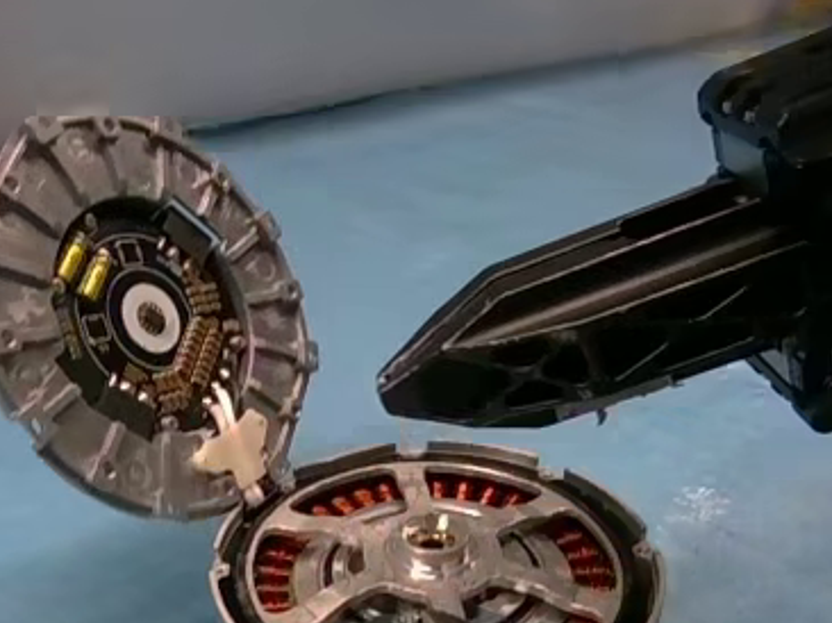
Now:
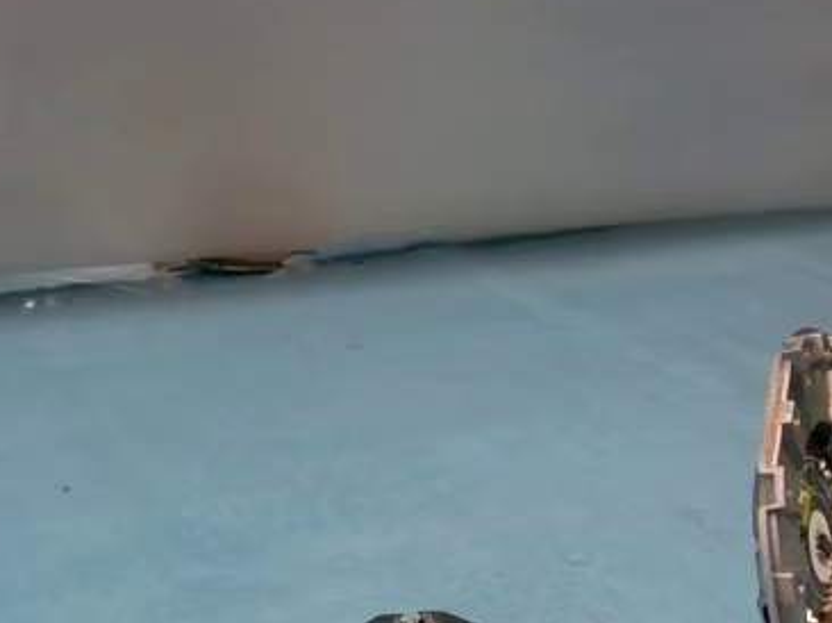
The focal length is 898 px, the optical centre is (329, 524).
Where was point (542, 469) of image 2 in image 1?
hidden
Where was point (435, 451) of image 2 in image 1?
hidden
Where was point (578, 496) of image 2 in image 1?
hidden
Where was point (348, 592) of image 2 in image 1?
out of view
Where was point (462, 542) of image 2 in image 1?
hidden
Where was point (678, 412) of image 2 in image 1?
[351, 253]
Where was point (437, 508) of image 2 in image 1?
hidden
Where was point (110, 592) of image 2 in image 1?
out of view
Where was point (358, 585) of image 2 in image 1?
out of view
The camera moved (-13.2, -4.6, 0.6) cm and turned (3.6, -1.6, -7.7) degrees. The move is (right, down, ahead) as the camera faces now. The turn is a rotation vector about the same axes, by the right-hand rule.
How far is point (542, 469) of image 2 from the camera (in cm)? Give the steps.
In image 1: hidden, so can't triangulate
Depth by eye ~ 37.6 cm
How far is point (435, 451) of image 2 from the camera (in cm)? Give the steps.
In image 1: hidden, so can't triangulate
Depth by eye ~ 38.2 cm
